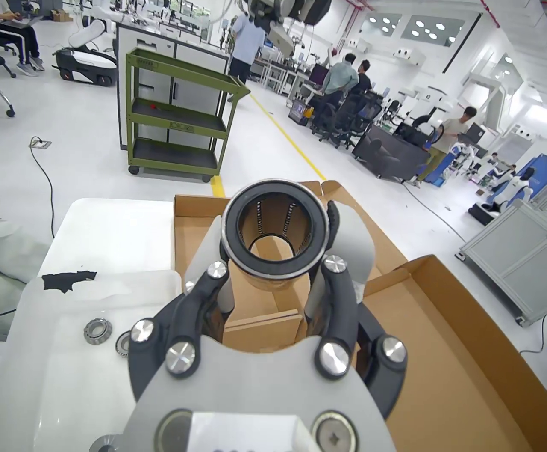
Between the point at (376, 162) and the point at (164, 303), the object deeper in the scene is the point at (376, 162).
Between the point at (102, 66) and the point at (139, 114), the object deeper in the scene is the point at (102, 66).
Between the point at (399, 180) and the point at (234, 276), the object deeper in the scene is the point at (399, 180).
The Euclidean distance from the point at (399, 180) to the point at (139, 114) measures 11.9 feet.
